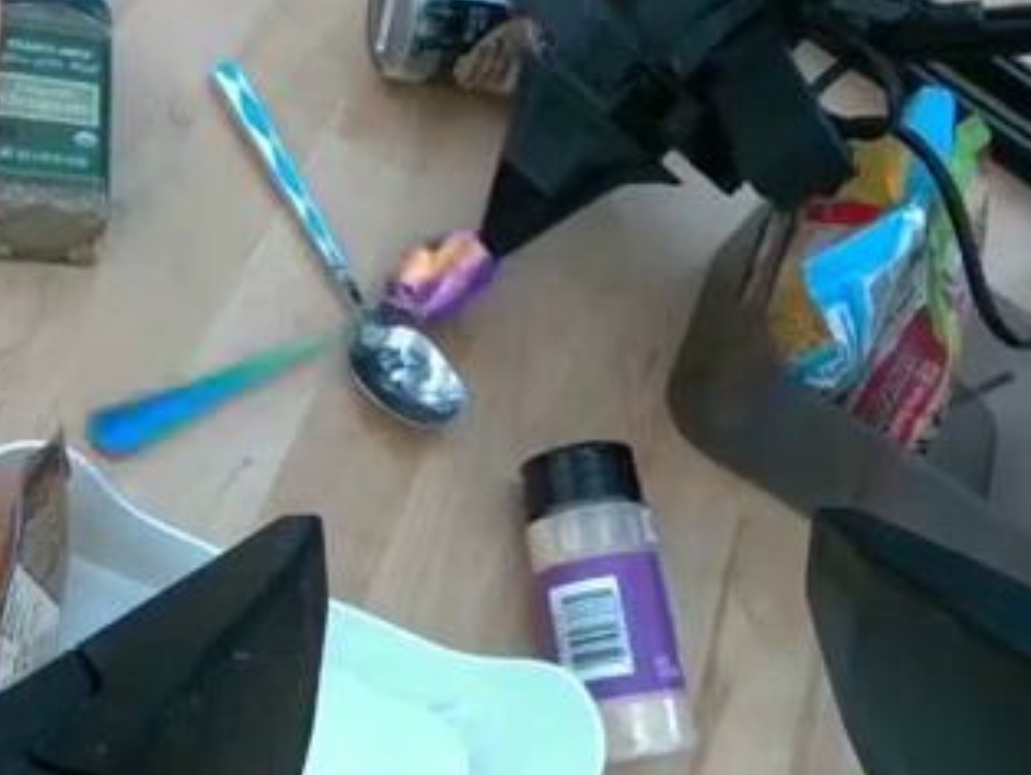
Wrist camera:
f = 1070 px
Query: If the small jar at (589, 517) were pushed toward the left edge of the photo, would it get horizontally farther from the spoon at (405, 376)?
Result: No
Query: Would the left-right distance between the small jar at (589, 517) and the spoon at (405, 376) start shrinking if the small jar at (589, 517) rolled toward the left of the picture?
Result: Yes
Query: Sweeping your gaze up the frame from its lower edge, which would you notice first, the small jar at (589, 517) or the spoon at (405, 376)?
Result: The small jar
